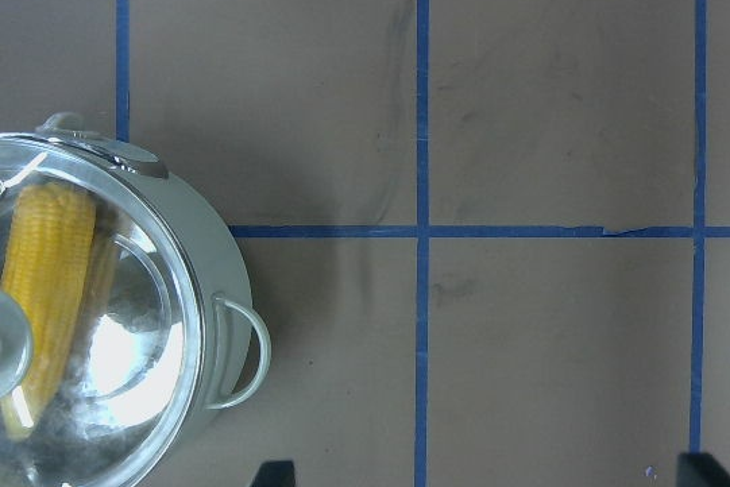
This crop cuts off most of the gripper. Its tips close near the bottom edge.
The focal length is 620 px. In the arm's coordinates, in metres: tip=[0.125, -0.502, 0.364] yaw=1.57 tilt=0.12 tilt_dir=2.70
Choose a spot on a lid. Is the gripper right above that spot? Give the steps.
Lid: at (100, 319)
Spot straight below the gripper: (428, 316)
Offset right in the image: about -0.244 m
Offset up in the image: about 0.008 m
Image right, in the arm's axes = (cos(yaw), sin(yaw)) = (cos(1.57), sin(1.57)) = (0.001, 1.000)
Image up, in the arm's axes = (-sin(yaw), cos(yaw)) = (-1.000, 0.001)
Move = offset right * image right + offset up * image up = -0.244 * (0.001, 1.000) + 0.008 * (-1.000, 0.001) = (-0.008, -0.244) m
Goal = tip + move = (0.125, -0.502) + (-0.008, -0.244) = (0.117, -0.746) m
Length of the move = sqrt((-0.008)^2 + (-0.244)^2) = 0.244 m
Lined up (within 0.02 m)? 0.244 >= 0.02, so no
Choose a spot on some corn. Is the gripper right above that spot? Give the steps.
Corn: at (55, 215)
Spot straight below the gripper: (428, 316)
Offset right in the image: about -0.250 m
Offset up in the image: about 0.082 m
Image right, in the arm's axes = (cos(yaw), sin(yaw)) = (cos(1.57), sin(1.57)) = (0.001, 1.000)
Image up, in the arm's axes = (-sin(yaw), cos(yaw)) = (-1.000, 0.001)
Move = offset right * image right + offset up * image up = -0.250 * (0.001, 1.000) + 0.082 * (-1.000, 0.001) = (-0.082, -0.250) m
Goal = tip + move = (0.125, -0.502) + (-0.082, -0.250) = (0.043, -0.752) m
Length of the move = sqrt((-0.082)^2 + (-0.250)^2) = 0.263 m
Lined up (within 0.02 m)? 0.263 >= 0.02, so no
